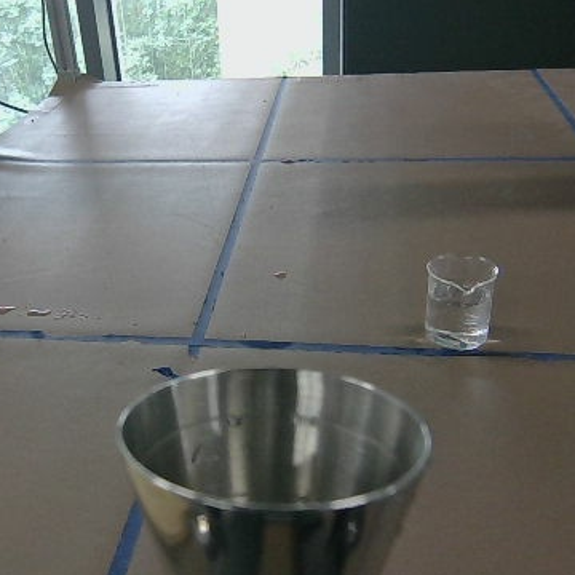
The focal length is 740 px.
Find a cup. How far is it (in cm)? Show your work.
Location: (451, 333)
Edges: (427, 301), (491, 303)
Apparent size = sqrt((491 - 427)^2 + (303 - 301)^2) = 64 px
Physical size ≈ 4.5 cm
Distance = focal length * physical size / apparent size = 740 * 4.5 / 64 = 52.0 cm
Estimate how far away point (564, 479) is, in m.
0.438
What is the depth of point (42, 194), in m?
0.893
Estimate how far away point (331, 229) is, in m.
0.750
